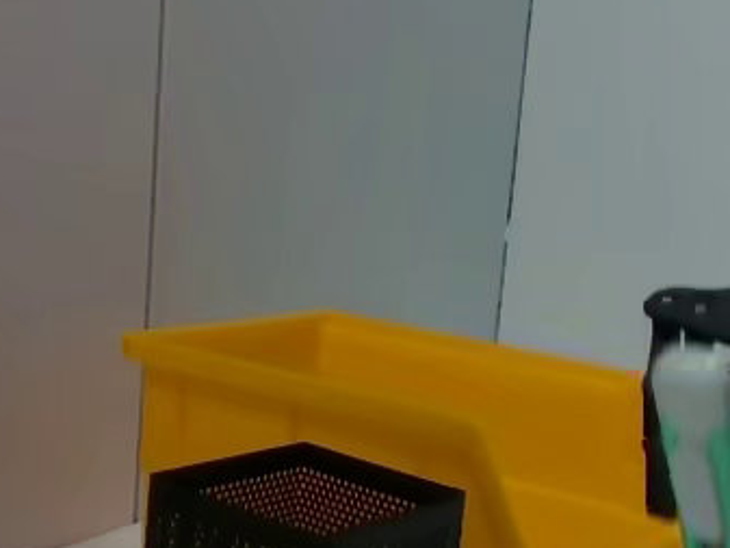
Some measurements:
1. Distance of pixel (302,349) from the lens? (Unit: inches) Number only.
25.8
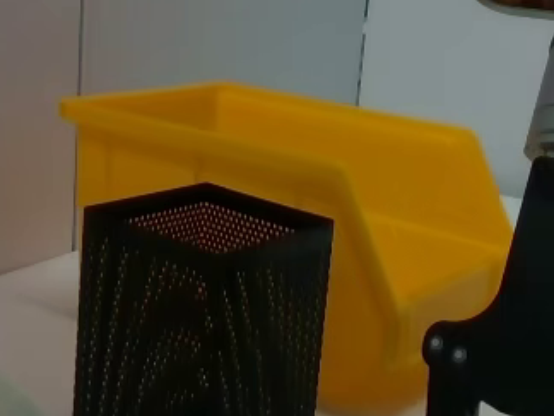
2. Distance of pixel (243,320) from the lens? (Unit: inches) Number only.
15.1
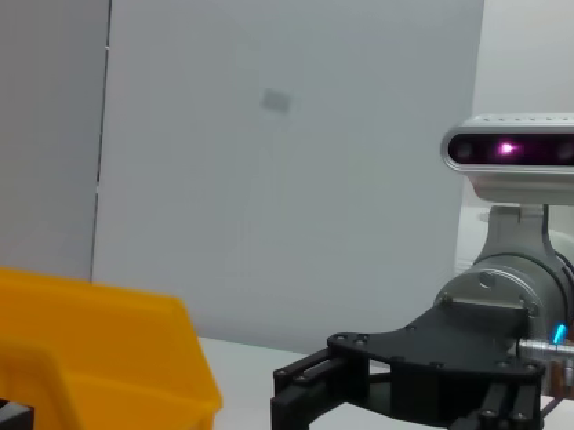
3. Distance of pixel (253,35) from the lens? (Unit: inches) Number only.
35.2
